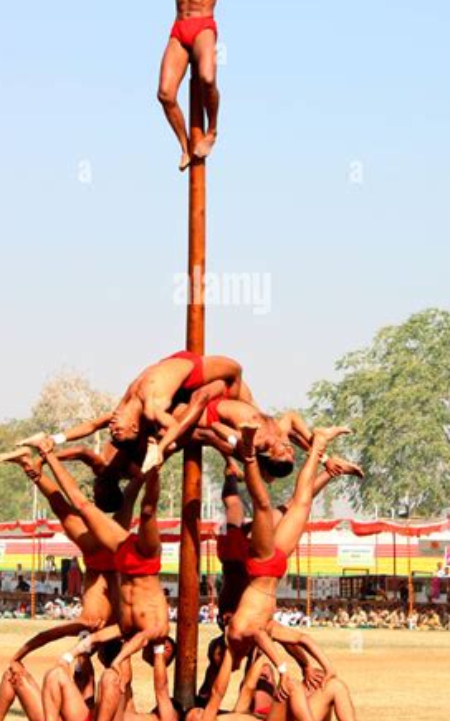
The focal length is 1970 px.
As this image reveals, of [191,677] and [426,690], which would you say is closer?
[191,677]

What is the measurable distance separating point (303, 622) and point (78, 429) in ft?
134

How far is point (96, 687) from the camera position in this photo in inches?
697

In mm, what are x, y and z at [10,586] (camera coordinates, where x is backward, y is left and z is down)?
(-79123, 8607, 9071)

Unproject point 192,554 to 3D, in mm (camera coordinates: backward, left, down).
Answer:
(-18653, 306, 1841)

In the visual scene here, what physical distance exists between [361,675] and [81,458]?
14928mm

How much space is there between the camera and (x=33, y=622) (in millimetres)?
58514

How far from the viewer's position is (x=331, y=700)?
16716 mm

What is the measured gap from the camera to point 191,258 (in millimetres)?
18972

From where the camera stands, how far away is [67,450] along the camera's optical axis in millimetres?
17542

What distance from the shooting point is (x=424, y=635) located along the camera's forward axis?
53.6 metres

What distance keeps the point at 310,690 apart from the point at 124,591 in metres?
1.86

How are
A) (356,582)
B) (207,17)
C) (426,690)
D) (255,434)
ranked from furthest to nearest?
1. (356,582)
2. (426,690)
3. (207,17)
4. (255,434)

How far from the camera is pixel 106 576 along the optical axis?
17825 millimetres

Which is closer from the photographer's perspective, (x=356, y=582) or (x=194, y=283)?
(x=194, y=283)

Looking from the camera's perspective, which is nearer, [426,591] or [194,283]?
[194,283]

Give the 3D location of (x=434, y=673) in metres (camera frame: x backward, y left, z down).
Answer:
(-33.71, -3.58, 5.36)

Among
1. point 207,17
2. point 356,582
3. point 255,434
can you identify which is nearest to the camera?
point 255,434

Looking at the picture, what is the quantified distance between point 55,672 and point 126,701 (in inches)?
28.8

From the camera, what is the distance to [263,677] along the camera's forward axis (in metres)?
18.2

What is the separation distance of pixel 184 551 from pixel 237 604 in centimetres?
98

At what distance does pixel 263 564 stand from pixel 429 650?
2745 centimetres

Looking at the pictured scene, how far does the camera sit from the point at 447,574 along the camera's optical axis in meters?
70.1
